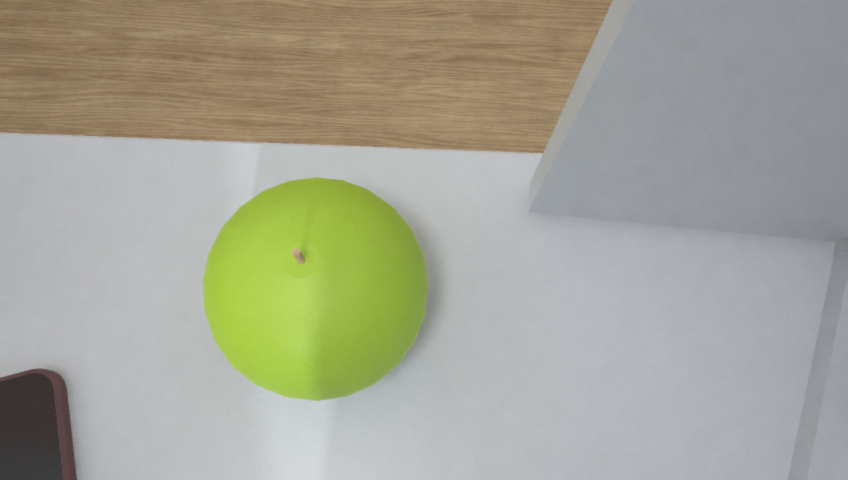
Q1. depth from camera for the point at (346, 221)
A1. approximately 21.1 centimetres

Q2. Guess how far the point at (44, 319) is from the lens.
A2. approximately 27.3 centimetres

Q3. Using depth, how far is the point at (14, 400) from the point at (324, 18)?
A3. approximately 91.4 centimetres

